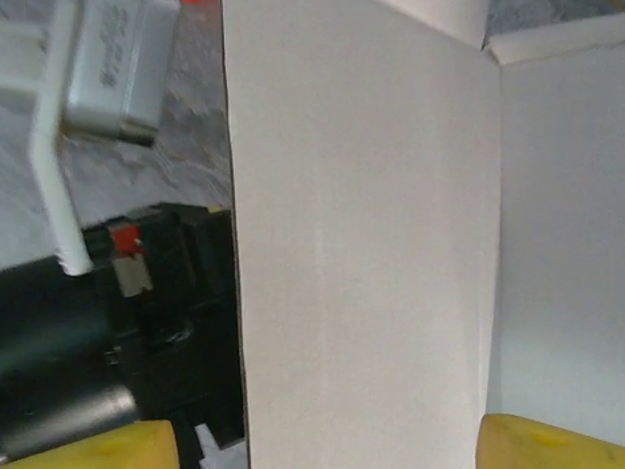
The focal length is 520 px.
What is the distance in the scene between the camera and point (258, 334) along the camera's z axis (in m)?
0.104

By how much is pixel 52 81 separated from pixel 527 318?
221 mm

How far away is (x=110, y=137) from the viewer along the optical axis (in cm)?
14.0

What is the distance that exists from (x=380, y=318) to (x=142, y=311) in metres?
0.065

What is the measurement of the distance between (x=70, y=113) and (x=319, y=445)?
0.103m

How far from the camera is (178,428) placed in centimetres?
12.3

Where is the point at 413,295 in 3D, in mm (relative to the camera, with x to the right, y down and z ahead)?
(33, 20, 168)

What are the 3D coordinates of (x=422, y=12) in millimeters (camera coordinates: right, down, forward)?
(34, -67, 158)

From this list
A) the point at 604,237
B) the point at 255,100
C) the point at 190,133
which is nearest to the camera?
the point at 255,100

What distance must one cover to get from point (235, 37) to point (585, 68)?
0.620ft

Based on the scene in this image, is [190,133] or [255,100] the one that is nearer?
[255,100]

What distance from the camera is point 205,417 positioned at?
13.4 centimetres

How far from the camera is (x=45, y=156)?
0.127m

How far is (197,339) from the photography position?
127 millimetres

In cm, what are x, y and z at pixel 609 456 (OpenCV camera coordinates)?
(4.2, 3.2, 7.2)

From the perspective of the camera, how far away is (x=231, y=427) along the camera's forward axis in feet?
0.455

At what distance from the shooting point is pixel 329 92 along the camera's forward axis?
0.120 meters

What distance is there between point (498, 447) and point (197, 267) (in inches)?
3.30

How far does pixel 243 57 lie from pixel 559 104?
184mm

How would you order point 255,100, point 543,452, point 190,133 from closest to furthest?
point 543,452
point 255,100
point 190,133

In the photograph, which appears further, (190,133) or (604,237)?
(190,133)

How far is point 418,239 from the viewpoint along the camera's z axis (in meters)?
0.169
